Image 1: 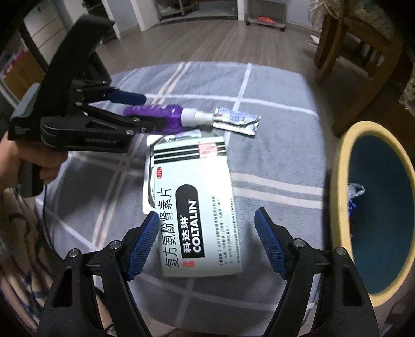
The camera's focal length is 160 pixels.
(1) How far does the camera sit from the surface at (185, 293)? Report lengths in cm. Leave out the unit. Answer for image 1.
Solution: 12.2
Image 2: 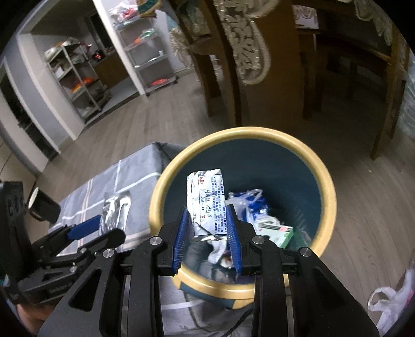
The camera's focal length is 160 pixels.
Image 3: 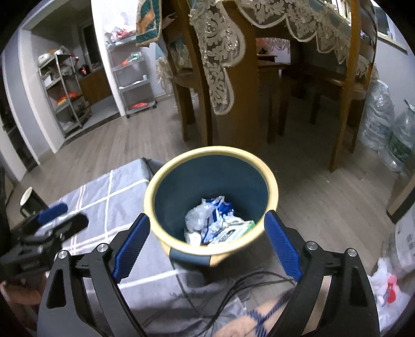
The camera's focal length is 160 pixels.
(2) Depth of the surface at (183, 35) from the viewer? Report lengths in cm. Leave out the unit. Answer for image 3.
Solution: 37.2
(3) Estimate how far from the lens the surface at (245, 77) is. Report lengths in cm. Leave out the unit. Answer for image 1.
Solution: 22.9
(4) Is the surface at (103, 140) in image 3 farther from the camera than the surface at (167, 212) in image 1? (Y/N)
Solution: Y
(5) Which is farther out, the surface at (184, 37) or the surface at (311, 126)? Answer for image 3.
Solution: surface at (311, 126)
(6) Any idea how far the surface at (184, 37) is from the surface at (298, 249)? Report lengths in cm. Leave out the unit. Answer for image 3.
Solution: 56.0
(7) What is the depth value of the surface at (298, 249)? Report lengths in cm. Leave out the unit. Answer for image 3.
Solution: 7.1
